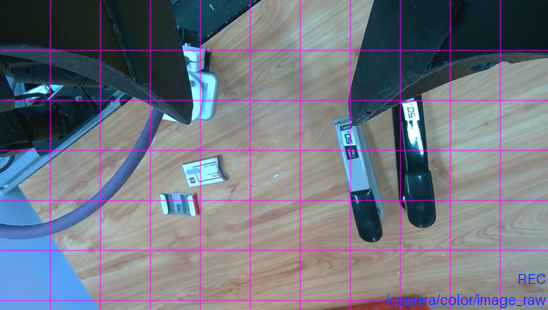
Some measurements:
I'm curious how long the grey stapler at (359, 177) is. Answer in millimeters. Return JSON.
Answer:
{"estimate_mm": 147}
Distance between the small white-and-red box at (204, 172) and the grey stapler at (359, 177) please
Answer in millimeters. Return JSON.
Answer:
{"estimate_mm": 233}
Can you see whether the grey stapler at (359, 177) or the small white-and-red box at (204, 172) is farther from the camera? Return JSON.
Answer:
{"estimate": "small white-and-red box"}
